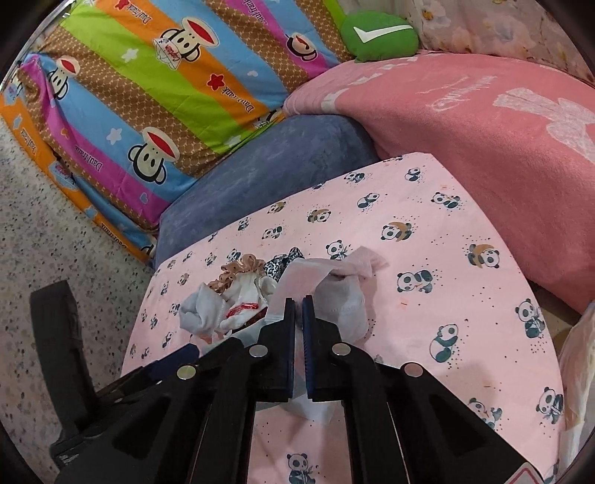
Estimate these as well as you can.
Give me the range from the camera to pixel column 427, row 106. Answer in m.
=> 0.300
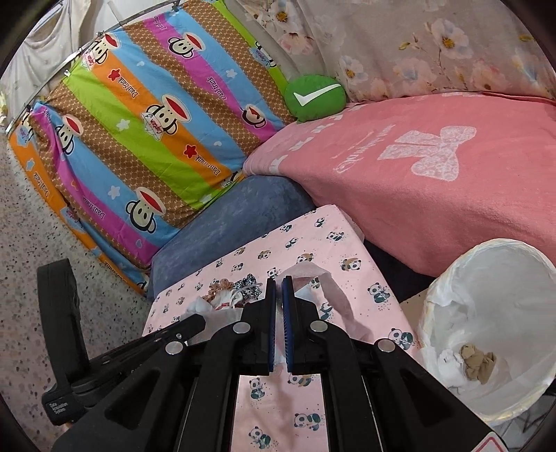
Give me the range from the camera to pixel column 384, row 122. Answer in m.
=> 0.604
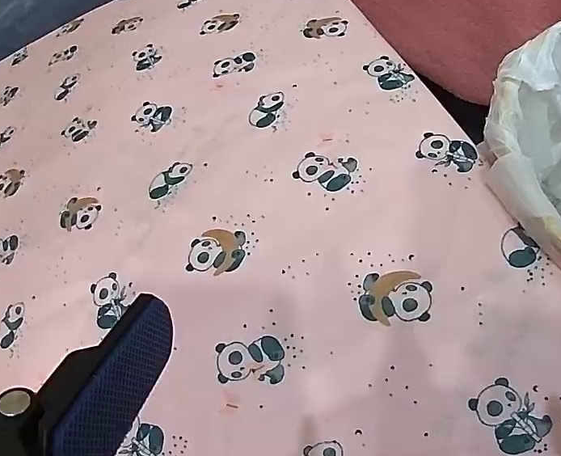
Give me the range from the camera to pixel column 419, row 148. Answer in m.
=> 0.270
